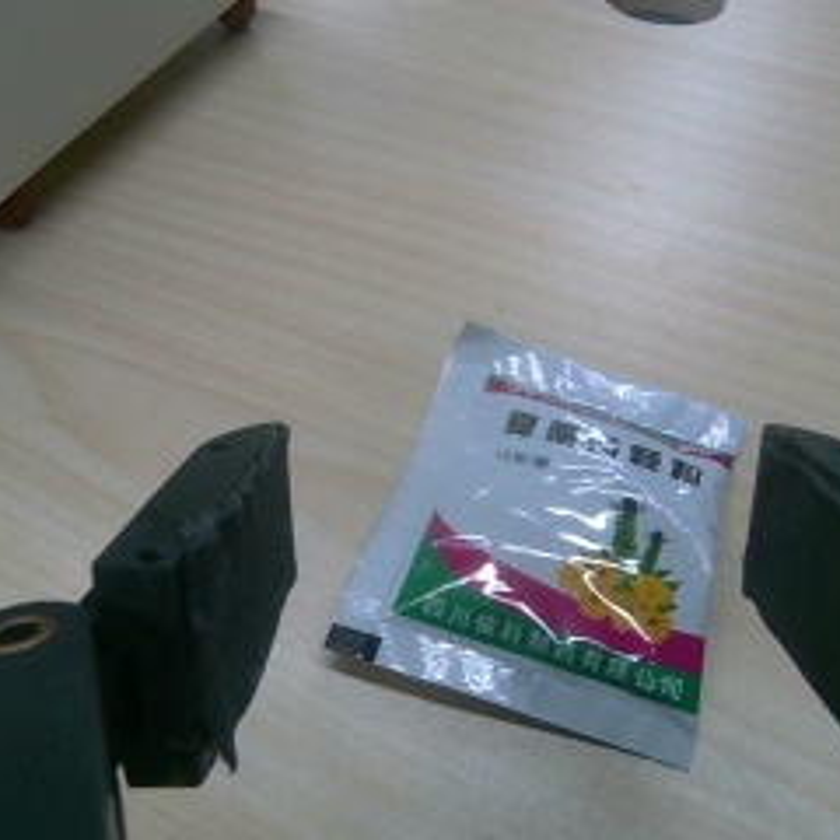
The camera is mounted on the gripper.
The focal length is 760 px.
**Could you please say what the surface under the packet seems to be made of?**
It seems to be made of light-coloured wood or a wood-effect laminate.

**Tell me if the silver sachet at pixel 551,540 is wider than 3.1 cm.**
yes

**How far is the silver sachet at pixel 551,540 from me, looking through this camera?**
15.1 cm

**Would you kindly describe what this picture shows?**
A shiny silver-white sachet with Chinese writing, yellow flowers and green and magenta bands lies on a pale wood-grain surface between two dark gripper fingers, with part of a pale box-like object at the upper left.

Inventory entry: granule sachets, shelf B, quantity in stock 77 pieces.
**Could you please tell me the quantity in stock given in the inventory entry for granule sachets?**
The entry gives a quantity in stock of 77 pieces.

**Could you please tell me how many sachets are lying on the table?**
There is one sachet on the table.

